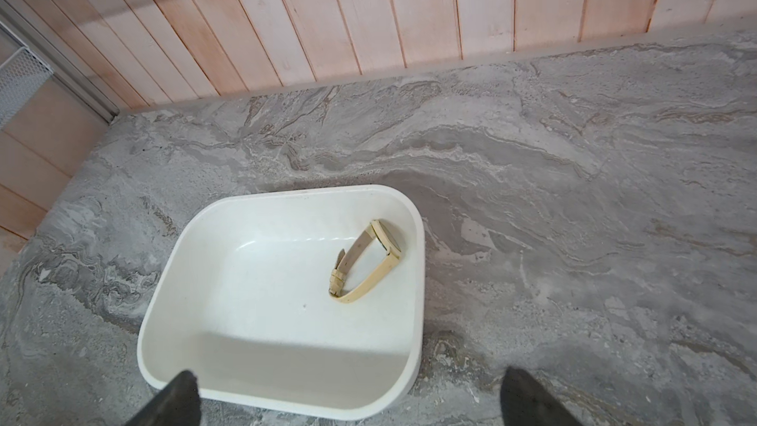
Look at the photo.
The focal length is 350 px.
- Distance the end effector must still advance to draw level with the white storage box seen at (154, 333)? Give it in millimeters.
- about 162 mm
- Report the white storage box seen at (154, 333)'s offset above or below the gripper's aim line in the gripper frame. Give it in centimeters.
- down 15.7 cm
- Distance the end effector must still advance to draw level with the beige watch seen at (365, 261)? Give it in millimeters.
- about 211 mm
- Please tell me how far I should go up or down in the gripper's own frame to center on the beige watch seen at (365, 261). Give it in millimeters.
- down 120 mm
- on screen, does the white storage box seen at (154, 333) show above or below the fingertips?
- above
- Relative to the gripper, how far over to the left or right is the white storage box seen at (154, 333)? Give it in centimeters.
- left 17.8 cm
